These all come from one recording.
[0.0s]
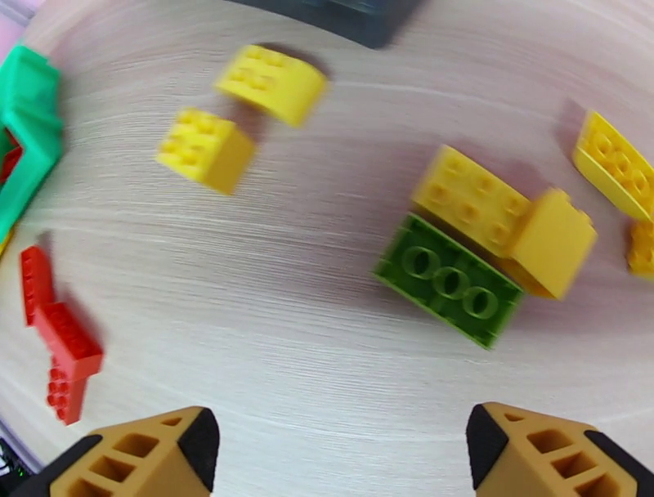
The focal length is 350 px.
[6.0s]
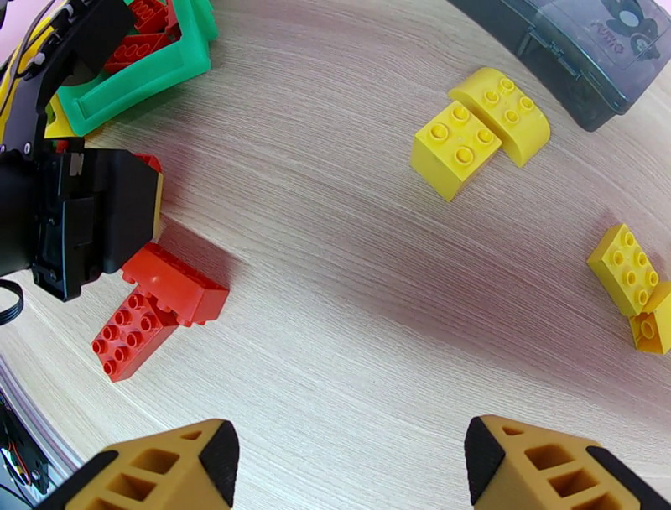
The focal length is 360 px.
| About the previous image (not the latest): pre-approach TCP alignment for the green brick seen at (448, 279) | Right: 1.8 inches; up: 0.4 inches |
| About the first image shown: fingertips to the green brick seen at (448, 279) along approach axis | 2.6 inches |
